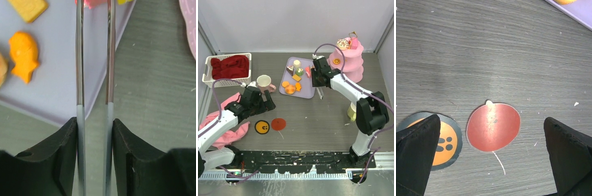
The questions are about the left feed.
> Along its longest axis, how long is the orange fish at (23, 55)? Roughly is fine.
65 mm
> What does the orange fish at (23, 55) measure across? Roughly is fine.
35 mm
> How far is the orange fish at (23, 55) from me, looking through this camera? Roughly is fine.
220 mm
